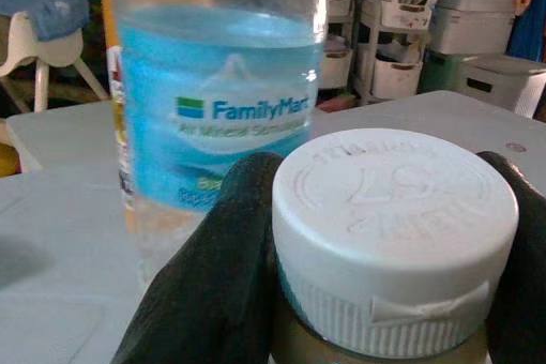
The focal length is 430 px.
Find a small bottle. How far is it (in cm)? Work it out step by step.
Location: (394, 221)
Endpoints: (279, 275), (499, 277)
Span in the image = √((499 - 279)² + (277 - 275)²) = 220 px
Actual span ≈ 3.1 cm
Distance from the camera = focal length × actual span / span in the image = 430 × 3.1 / 220 = 6.1 cm
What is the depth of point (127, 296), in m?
0.223
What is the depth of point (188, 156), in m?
0.116
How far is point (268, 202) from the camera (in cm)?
7.2
